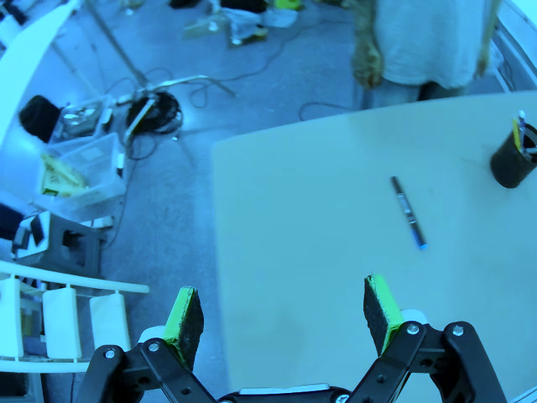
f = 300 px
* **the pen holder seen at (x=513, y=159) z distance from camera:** 38.7 centimetres.
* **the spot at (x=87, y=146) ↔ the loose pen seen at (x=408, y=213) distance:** 186.4 centimetres.
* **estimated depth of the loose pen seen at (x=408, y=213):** 45.5 centimetres.
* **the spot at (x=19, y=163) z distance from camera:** 203.7 centimetres.
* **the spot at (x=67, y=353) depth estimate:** 93.5 centimetres.
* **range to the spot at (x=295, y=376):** 40.1 centimetres.
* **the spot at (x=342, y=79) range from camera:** 169.1 centimetres.
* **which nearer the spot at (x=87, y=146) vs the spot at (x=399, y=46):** The spot at (x=399, y=46).
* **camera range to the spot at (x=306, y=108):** 165.0 centimetres.
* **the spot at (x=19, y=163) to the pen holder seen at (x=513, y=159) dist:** 310.6 centimetres.
